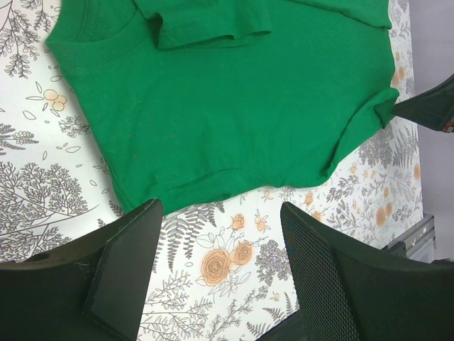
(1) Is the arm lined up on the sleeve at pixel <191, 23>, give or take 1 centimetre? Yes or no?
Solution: No.
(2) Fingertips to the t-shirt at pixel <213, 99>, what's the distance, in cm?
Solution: 18.3
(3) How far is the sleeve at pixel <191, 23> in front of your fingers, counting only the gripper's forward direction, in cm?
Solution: 20.0
